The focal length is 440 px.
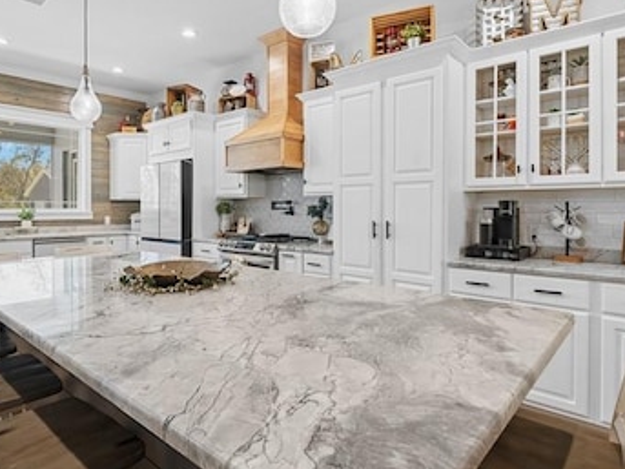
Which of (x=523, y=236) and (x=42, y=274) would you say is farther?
(x=523, y=236)

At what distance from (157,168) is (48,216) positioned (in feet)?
5.37

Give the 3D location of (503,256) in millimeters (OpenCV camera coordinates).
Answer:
(1198, 130, 2984)

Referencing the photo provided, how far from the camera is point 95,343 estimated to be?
3.33ft

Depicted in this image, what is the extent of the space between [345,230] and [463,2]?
76.2 inches

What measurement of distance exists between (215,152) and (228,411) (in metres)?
4.41

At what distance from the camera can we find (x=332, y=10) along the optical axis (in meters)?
1.68

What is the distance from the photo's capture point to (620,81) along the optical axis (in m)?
2.65

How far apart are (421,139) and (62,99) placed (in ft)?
15.1

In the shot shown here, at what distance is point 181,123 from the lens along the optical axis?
4.81 metres

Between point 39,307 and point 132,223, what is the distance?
475 centimetres

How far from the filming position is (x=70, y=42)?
4126mm

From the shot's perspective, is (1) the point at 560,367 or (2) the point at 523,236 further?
(2) the point at 523,236

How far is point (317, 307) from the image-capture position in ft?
4.88

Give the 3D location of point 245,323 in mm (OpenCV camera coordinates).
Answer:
(-205, 255, 1257)

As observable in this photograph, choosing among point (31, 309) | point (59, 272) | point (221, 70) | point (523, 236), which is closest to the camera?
point (31, 309)

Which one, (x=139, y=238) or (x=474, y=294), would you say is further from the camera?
(x=139, y=238)

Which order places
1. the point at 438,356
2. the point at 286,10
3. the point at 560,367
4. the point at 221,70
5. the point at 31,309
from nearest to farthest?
the point at 438,356 → the point at 31,309 → the point at 286,10 → the point at 560,367 → the point at 221,70

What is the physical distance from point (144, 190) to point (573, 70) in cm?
435

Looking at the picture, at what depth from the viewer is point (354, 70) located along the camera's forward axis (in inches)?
132

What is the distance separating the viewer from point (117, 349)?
3.24ft

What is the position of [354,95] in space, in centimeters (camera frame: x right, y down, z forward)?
(29, -108, 340)

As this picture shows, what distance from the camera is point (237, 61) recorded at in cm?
492
